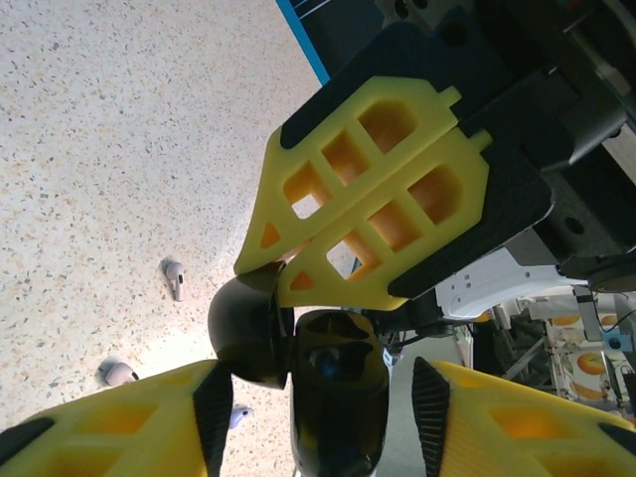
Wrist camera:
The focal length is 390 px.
the open black case seen at column 342, row 417 depth (from camera): 3.0 inches
larger camera distance the spot at column 229, row 405 or the spot at column 82, row 348: The spot at column 82, row 348
the spot at column 614, row 149 distance from lens: 3.5 inches
